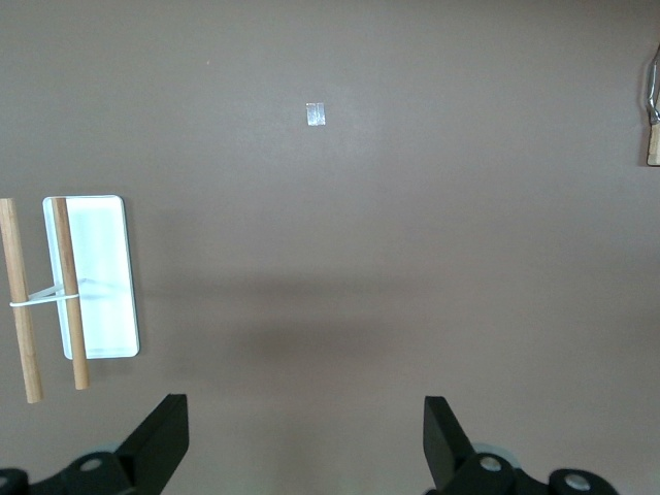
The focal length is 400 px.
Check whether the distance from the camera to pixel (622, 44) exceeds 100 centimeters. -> no
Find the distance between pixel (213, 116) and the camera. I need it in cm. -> About 55.7 centimeters.
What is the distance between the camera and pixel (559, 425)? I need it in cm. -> It's 67.2 centimeters away.
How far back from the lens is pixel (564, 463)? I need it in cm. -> Close to 68.5 centimeters.
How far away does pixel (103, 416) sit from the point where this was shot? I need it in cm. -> It's 61.9 centimeters away.
